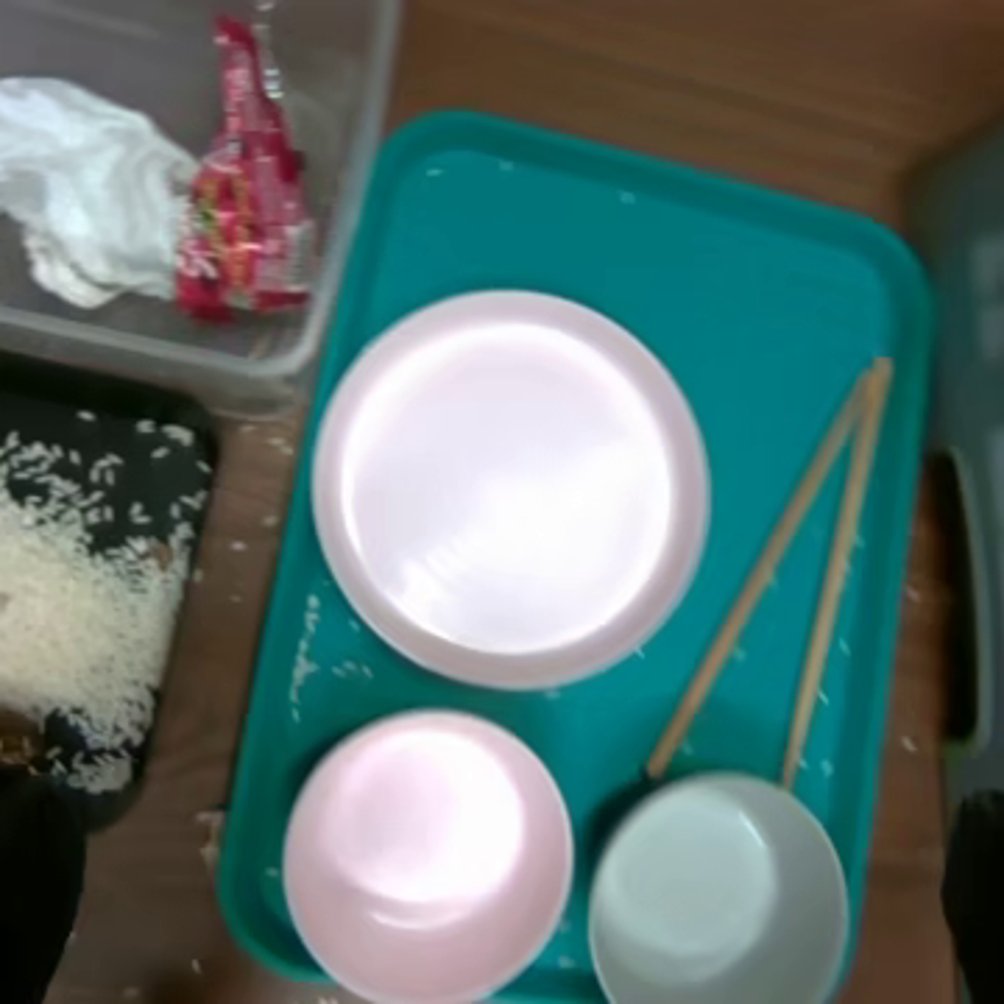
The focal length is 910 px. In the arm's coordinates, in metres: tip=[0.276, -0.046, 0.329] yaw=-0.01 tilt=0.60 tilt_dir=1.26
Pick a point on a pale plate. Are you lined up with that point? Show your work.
Pale plate: pixel (511, 461)
Where the gripper would land if lowered vertically: (374, 655)
Error right in the image ≈ 0.063 m
Error up in the image ≈ 0.094 m
Image right, in the arm's axes = (cos(yaw), sin(yaw)) = (cos(-0.01), sin(-0.01)) = (1.000, -0.010)
Image up, in the arm's axes = (-sin(yaw), cos(yaw)) = (0.010, 1.000)
Move = error right × image right + error up × image up = 0.063 × (1.000, -0.010) + 0.094 × (0.010, 1.000) = (0.064, 0.093) m
New position = tip + move = (0.276, -0.046) + (0.064, 0.093) = (0.340, 0.047) m
Length of the move = √(0.064² + 0.093²) = 0.113 m
Lined up (within 0.02 m)? 0.113 ≥ 0.02, so no
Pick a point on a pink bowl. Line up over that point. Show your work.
Pink bowl: pixel (425, 874)
Where the gripper would land if lowered vertically: (374, 655)
Error right in the image ≈ 0.024 m
Error up in the image ≈ -0.096 m
Image right, in the arm's axes = (cos(yaw), sin(yaw)) = (cos(-0.01), sin(-0.01)) = (1.000, -0.010)
Image up, in the arm's axes = (-sin(yaw), cos(yaw)) = (0.010, 1.000)
Move = error right × image right + error up × image up = 0.024 × (1.000, -0.010) + (-0.096) × (0.010, 1.000) = (0.023, -0.096) m
New position = tip + move = (0.276, -0.046) + (0.023, -0.096) = (0.299, -0.142) m
Length of the move = √(0.023² + (-0.096)²) = 0.099 m
Lined up to begin with (within 0.02 m)? 0.099 ≥ 0.02, so no
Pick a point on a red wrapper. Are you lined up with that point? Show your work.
Red wrapper: pixel (246, 232)
Where the gripper would land if lowered vertically: (374, 655)
Error right in the image ≈ -0.062 m
Error up in the image ≈ 0.185 m
Image right, in the arm's axes = (cos(yaw), sin(yaw)) = (cos(-0.01), sin(-0.01)) = (1.000, -0.010)
Image up, in the arm's axes = (-sin(yaw), cos(yaw)) = (0.010, 1.000)
Move = error right × image right + error up × image up = -0.062 × (1.000, -0.010) + 0.185 × (0.010, 1.000) = (-0.060, 0.186) m
New position = tip + move = (0.276, -0.046) + (-0.060, 0.186) = (0.216, 0.140) m
Length of the move = √((-0.060)² + 0.186²) = 0.195 m
Lined up (within 0.02 m)? 0.195 ≥ 0.02, so no
